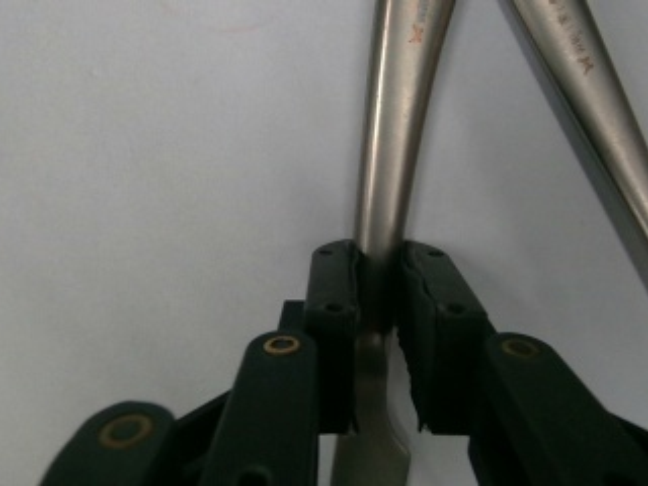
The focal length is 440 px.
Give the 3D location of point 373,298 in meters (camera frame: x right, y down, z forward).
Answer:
(0.010, 0.011, 0.088)

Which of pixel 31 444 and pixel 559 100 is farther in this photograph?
pixel 31 444

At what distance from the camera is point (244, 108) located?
0.092 metres

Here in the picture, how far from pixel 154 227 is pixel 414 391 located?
2.56 inches

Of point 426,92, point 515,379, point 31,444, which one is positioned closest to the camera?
point 515,379

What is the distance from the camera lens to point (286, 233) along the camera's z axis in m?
0.099

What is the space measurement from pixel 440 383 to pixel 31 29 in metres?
0.103

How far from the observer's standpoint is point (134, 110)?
9.2cm

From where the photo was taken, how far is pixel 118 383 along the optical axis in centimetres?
10.9

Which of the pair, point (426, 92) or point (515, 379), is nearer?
point (515, 379)

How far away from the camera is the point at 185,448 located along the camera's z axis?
6.1 cm

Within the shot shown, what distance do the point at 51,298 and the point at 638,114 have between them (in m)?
0.138

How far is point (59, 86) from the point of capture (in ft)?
0.298

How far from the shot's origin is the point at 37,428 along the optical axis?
11.2cm

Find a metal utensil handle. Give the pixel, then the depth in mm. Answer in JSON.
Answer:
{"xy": [399, 130], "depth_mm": 91}

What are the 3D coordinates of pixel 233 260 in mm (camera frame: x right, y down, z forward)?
(-21, 4, 101)

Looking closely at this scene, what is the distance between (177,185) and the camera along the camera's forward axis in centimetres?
9.6

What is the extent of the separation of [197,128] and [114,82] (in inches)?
0.74
